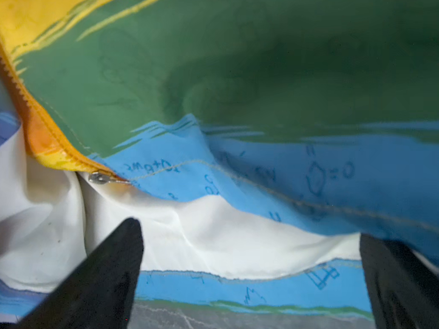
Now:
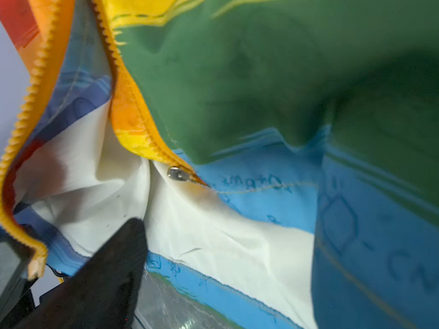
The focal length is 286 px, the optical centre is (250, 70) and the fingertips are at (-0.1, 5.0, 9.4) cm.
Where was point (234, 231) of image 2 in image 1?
[155, 214]
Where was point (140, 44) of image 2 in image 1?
[35, 65]
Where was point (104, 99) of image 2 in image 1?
[13, 130]
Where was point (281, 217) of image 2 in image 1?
[178, 194]
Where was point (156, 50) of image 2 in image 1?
[49, 70]
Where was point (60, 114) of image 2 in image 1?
out of view
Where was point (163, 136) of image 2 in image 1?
[76, 146]
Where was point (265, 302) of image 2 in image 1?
[193, 269]
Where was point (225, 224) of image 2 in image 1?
[149, 211]
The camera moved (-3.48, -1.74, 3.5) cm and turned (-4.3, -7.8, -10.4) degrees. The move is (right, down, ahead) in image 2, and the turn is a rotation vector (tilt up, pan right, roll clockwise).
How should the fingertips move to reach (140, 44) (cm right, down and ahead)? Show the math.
Match in image 1: (35, 65)
Lens distortion: small
With the camera's turn undone = (35, 65) rotated by (4.3, 7.8, 10.4) degrees = (95, 12)
Shift in x = 95 - 140 = -45 px
Pixels from centre = 95 - 250 = -155 px
Depth = (focal length · move right - pixels from centre · move ahead) / shift = (286 · (-3.48) - (-155) · 3.5) / (-45) = (-995.28 - (-542.5)) / (-45) = -452.78 / (-45) = 10.1 cm
Right of the camera = (x - centre x) · depth / focal length = (140 - 250) · 10.1 / 286 = -3.9 cm
Down from the camera = (y - centre y) · depth / focal length = (44 - 70) · 10.1 / 286 = -0.9 cm
Offset = (right, down, depth) - fingertips = (-3.9, -0.9, 10.1) - (-0.1, 5.0, 9.4) = (-3.8, -5.9, 0.7) cm
Between the fingers? no
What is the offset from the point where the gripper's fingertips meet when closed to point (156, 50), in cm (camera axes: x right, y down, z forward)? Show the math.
Match in image 1: (49, 70)
Lens distortion: small
With the camera's turn undone = (49, 70) rotated by (4.3, 7.8, 10.4) degrees = (106, 19)
Shift in x = 106 - 156 = -50 px
Pixels from centre = 106 - 250 = -144 px
Depth = (focal length · move right - pixels from centre · move ahead) / shift = (286 · (-3.48) - (-144) · 3.5) / (-50) = (-995.28 - (-504)) / (-50) = -491.28 / (-50) = 9.8 cm
Right of the camera = (x - centre x) · depth / focal length = (156 - 250) · 9.8 / 286 = -3.2 cm
Down from the camera = (y - centre y) · depth / focal length = (50 - 70) · 9.8 / 286 = -0.7 cm
Offset = (right, down, depth) - fingertips = (-3.2, -0.7, 9.8) - (-0.1, 5.0, 9.4) = (-3.1, -5.7, 0.4) cm
Between the fingers? no
